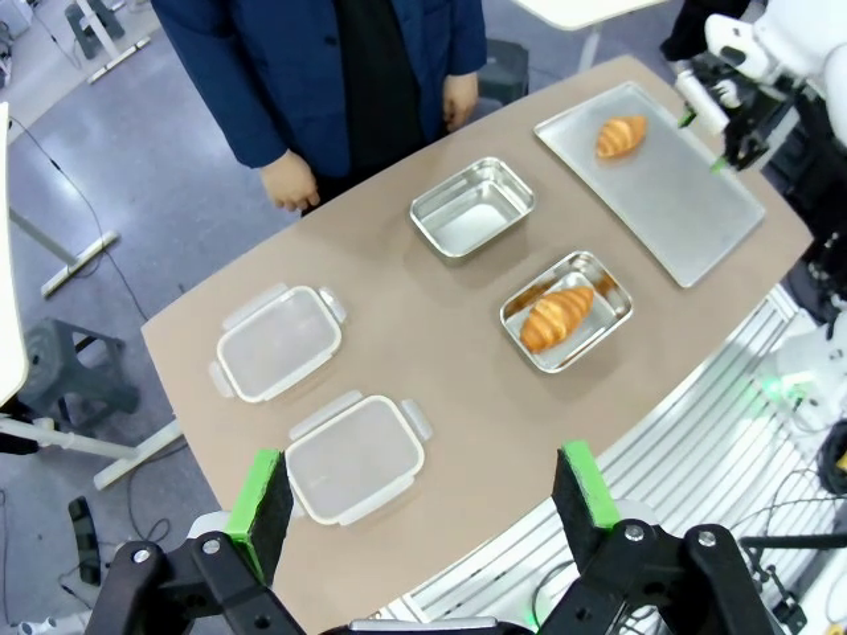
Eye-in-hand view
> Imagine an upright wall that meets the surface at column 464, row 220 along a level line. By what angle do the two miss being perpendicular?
about 2 degrees
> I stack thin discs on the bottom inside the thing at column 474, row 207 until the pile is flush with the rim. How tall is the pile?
about 5.2 centimetres
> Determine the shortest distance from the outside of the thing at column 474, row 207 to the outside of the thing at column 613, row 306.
about 8.8 centimetres
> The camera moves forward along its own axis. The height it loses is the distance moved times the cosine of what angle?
about 20 degrees
